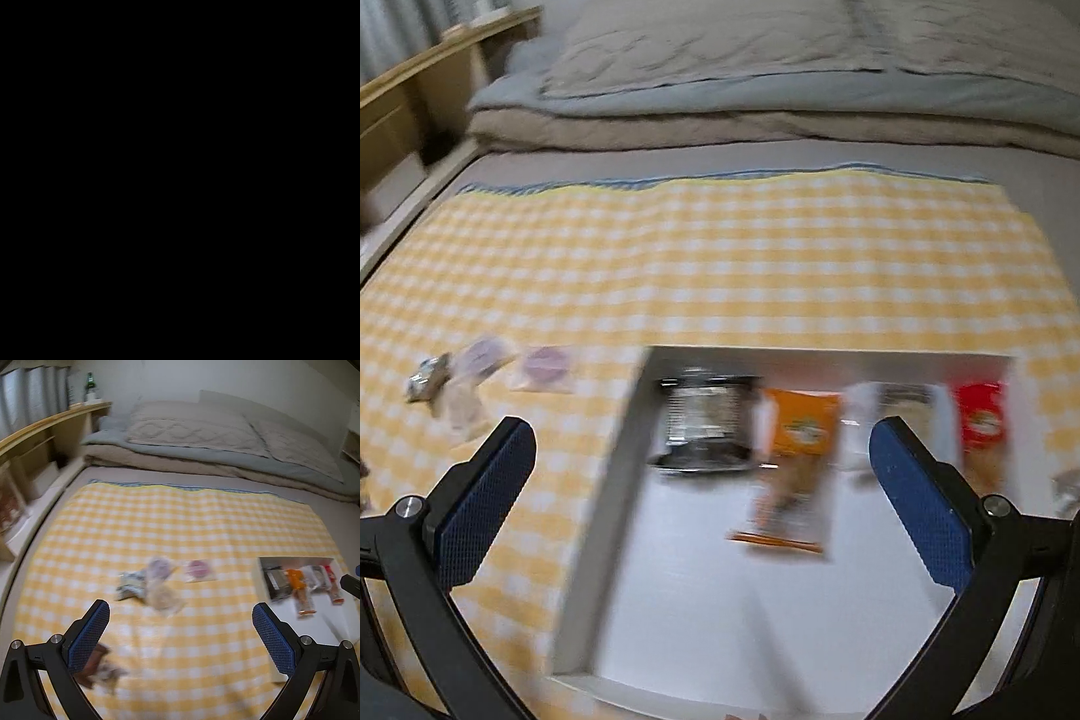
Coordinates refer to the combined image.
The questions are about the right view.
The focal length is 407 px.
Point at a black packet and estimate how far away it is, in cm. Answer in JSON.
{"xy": [706, 424], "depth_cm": 29.1}
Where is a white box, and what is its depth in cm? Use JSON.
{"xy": [604, 503], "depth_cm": 25.6}
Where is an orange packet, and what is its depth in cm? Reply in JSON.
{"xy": [797, 451], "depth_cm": 26.9}
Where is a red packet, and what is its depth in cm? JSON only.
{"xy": [981, 424], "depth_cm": 24.8}
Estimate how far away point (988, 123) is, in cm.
58.5
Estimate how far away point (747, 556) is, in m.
0.244
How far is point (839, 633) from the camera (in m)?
0.192
